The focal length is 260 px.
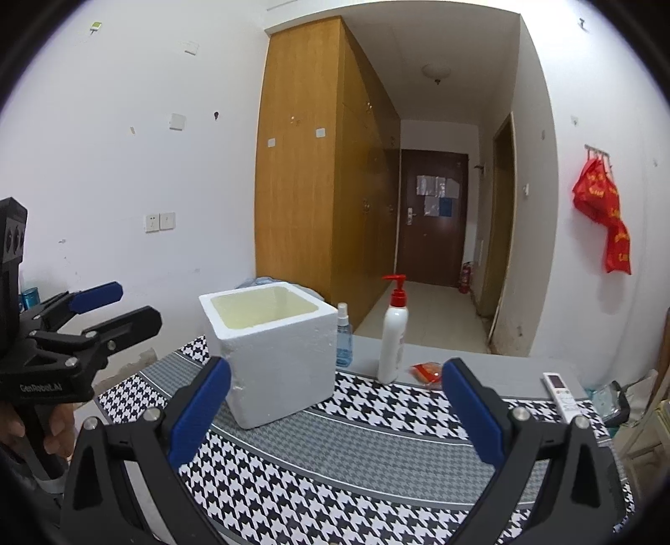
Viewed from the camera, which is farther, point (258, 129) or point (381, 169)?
point (381, 169)

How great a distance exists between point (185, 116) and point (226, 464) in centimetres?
147.3

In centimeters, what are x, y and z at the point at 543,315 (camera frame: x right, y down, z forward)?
(111.4, 16.0, 103.5)

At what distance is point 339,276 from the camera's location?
1.722 m

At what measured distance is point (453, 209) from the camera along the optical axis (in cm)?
339.8

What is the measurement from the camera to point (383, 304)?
2961mm

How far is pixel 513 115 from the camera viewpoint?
135.3 cm

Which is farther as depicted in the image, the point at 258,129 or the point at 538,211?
the point at 258,129

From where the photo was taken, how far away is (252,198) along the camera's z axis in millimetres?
1624

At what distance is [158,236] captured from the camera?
1017mm

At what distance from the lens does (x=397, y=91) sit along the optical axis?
2.345 meters

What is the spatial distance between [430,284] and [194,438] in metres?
4.033

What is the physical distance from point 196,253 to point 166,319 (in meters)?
0.398

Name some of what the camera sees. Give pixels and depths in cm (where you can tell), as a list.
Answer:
- small red packet (427,372): 44.1 cm
- spray bottle (344,338)
- table (494,369): 46.2 cm
- houndstooth mat (377,424): 34.7 cm
- pump bottle (393,336): 41.7 cm

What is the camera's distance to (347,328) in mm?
492

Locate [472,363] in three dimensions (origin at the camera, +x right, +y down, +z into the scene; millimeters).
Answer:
(303, 173, 493)

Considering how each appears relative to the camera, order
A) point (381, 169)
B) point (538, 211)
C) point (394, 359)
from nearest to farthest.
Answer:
point (394, 359)
point (538, 211)
point (381, 169)

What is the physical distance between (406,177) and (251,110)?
2747 millimetres
